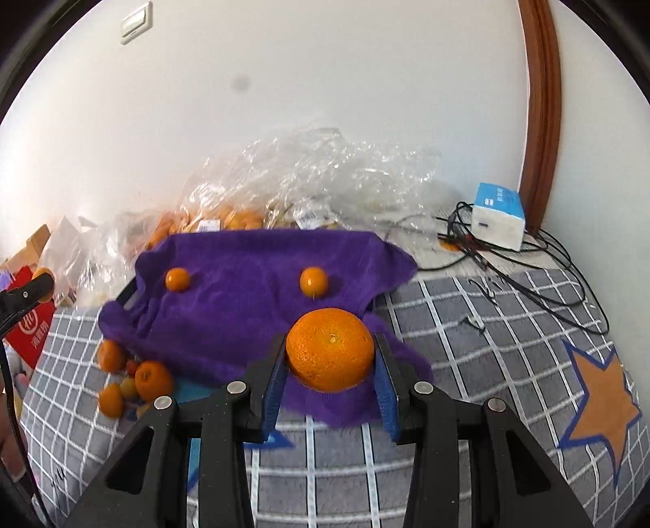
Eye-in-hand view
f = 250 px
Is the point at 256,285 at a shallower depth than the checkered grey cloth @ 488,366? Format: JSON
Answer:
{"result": false}
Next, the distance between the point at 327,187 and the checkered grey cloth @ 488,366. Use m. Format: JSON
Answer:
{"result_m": 0.322}
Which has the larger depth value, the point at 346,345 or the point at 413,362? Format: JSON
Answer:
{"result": "point at 413,362"}
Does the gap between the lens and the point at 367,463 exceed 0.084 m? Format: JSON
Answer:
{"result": true}
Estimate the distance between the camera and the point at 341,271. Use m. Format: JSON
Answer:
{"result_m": 0.301}
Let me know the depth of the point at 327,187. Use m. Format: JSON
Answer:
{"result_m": 0.369}
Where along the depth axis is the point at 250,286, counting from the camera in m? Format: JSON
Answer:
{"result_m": 0.293}
